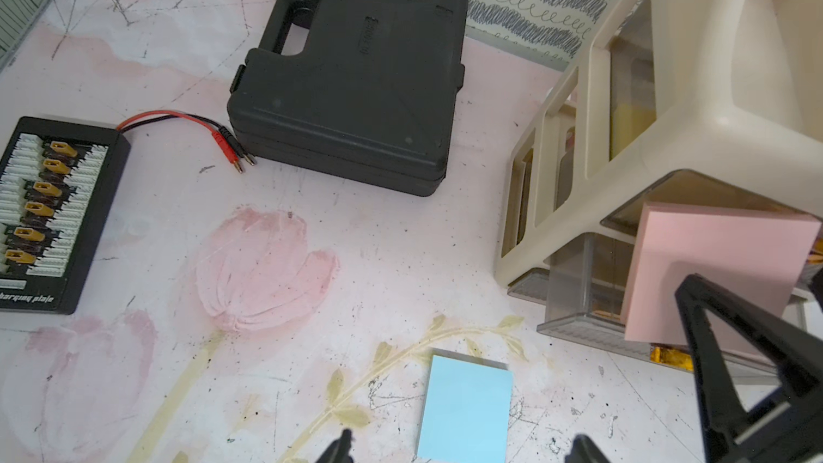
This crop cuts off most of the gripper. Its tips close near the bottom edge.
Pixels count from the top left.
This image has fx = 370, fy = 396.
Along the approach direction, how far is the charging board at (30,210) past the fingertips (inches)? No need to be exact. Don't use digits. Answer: eight inches
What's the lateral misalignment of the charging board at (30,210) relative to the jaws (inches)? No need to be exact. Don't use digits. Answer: left: thirteen inches
